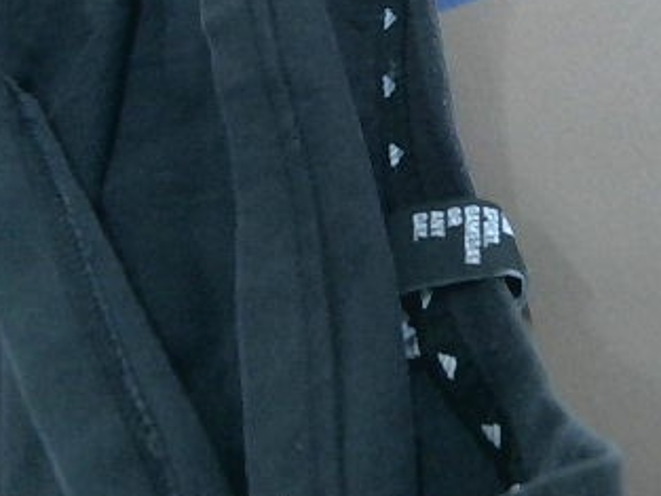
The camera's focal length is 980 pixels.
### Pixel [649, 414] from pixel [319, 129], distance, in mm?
Straight line: 98mm.

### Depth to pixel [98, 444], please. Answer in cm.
22.3cm or so.

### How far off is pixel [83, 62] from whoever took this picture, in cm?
The depth is 27.9cm.

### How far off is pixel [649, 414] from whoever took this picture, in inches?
The depth is 8.1in.

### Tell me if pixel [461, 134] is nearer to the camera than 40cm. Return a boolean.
True

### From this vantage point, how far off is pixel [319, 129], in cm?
I'd say 23.1cm.

